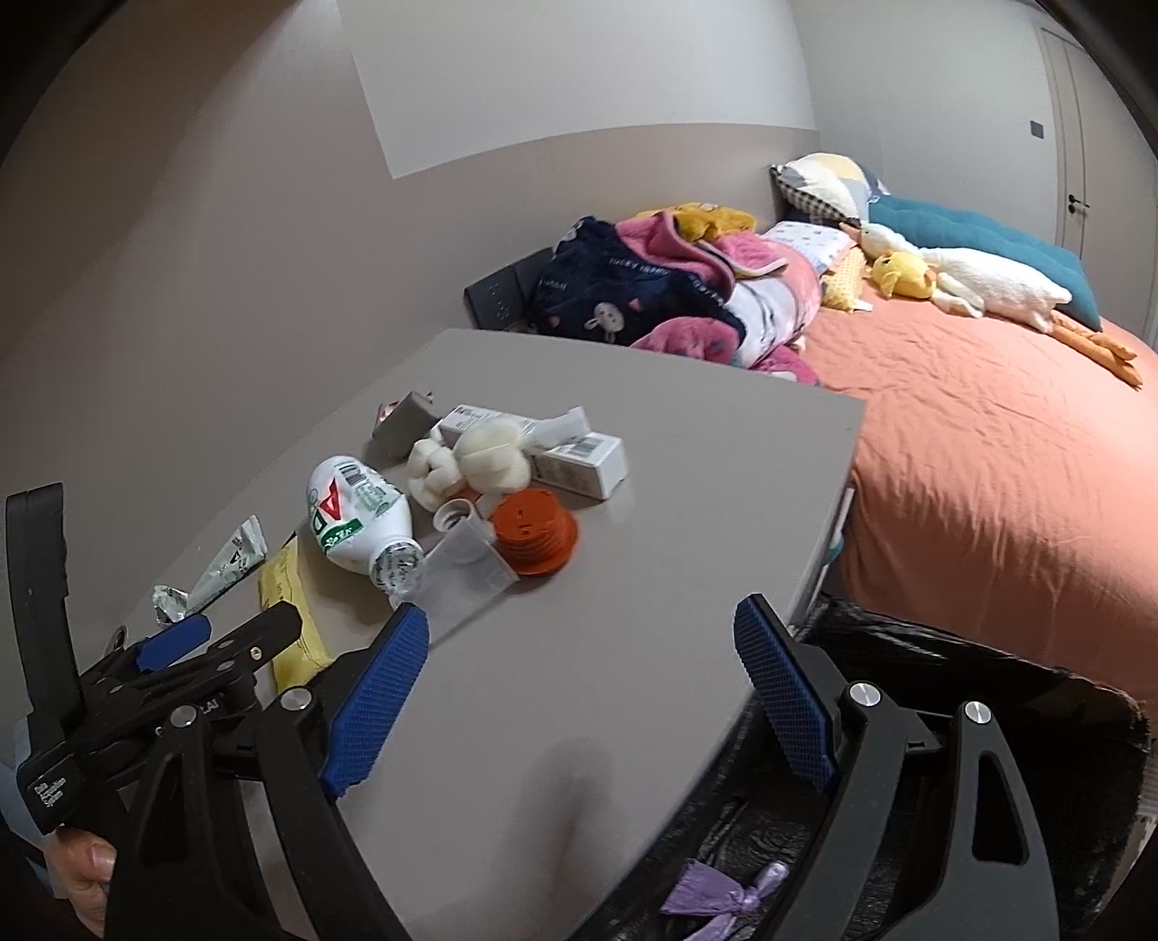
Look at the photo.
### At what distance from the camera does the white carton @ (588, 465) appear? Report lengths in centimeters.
around 24.4 cm

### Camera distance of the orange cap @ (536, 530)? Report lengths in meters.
around 0.210 m

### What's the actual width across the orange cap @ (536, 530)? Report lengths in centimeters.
around 4.5 cm

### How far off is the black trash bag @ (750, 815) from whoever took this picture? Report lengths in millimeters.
around 266 mm

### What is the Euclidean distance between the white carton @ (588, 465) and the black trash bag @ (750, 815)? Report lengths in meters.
around 0.306 m

